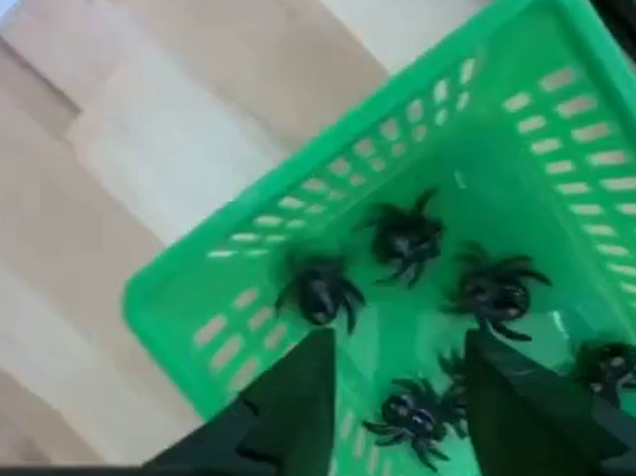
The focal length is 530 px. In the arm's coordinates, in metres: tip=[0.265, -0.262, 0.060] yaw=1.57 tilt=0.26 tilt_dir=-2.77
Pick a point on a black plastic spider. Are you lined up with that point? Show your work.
Black plastic spider: pixel (407, 238)
Going straight down, the gripper lands at: (408, 308)
Error right in the image ≈ 0.000 m
Error up in the image ≈ 0.022 m
Image right, in the arm's axes = (cos(yaw), sin(yaw)) = (cos(1.57), sin(1.57)) = (0.001, 1.000)
Image up, in the arm's axes = (-sin(yaw), cos(yaw)) = (-1.000, 0.001)
Move = error right × image right + error up × image up = 0.000 × (0.001, 1.000) + 0.022 × (-1.000, 0.001) = (-0.022, 0.000) m
Goal = tip + move = (0.265, -0.262) + (-0.022, 0.000) = (0.243, -0.262) m
Length of the move = √((-0.022)² + 0.000²) = 0.022 m
Lined up (within 0.02 m)? 0.022 ≥ 0.02, so no
